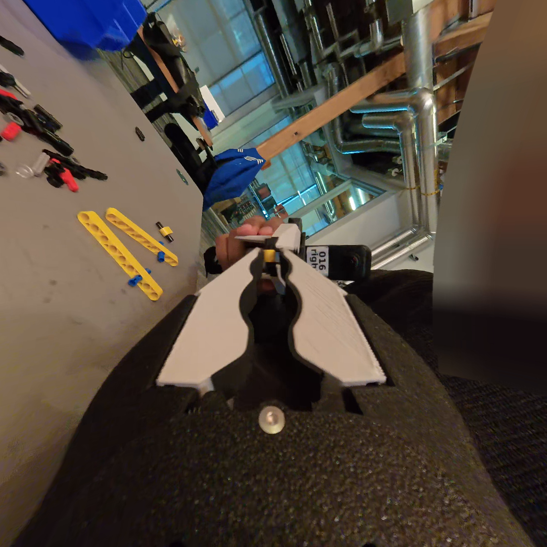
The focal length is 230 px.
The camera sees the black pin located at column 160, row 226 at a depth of 23.6 cm.
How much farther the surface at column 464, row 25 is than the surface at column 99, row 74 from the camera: 171.6 cm.
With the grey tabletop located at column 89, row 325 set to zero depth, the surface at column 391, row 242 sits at 296.8 cm.
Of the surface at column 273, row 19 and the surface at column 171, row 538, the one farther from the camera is the surface at column 273, row 19.
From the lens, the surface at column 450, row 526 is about 3.8 cm away.
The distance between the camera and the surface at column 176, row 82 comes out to 123.9 cm.
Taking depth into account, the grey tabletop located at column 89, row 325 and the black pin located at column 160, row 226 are 14.5 cm apart.
